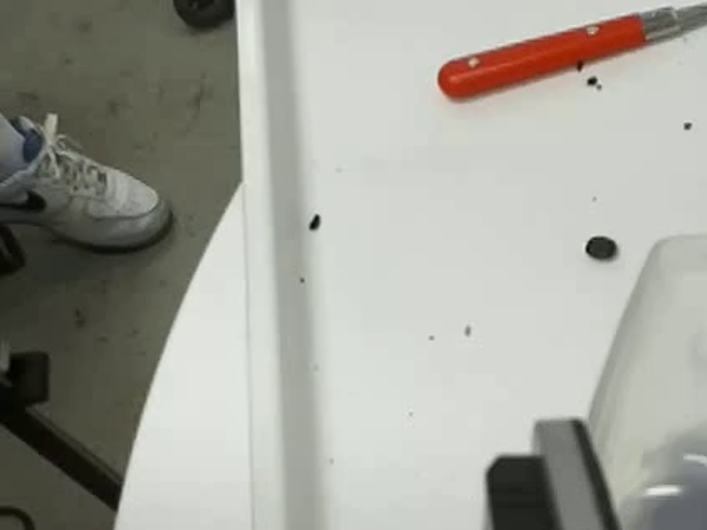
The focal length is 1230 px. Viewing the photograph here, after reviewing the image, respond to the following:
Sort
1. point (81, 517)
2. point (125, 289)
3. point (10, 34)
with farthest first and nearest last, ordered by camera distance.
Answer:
point (10, 34) > point (125, 289) > point (81, 517)

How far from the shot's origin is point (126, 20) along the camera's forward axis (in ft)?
5.916

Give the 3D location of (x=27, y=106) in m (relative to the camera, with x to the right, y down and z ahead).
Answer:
(-0.438, -0.211, 1.733)

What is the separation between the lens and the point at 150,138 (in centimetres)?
164.8

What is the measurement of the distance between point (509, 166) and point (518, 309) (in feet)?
0.225

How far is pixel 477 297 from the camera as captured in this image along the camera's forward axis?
46.5 cm

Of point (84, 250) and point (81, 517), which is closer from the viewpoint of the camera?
point (81, 517)

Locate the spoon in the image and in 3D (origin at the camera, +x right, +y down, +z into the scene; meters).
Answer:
[665,22], at (0.127, -0.098, 0.502)

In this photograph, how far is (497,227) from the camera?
1.578 feet

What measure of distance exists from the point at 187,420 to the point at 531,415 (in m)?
0.136

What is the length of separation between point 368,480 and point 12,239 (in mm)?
1183

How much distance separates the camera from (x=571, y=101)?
1.655 ft

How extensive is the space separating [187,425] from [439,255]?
0.386ft

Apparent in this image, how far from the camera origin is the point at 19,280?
1544 millimetres

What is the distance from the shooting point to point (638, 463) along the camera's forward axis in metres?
0.174

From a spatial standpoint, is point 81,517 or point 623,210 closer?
point 623,210

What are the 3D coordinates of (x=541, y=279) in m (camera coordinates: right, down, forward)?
(0.071, 0.006, 0.461)

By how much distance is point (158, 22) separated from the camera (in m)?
1.779
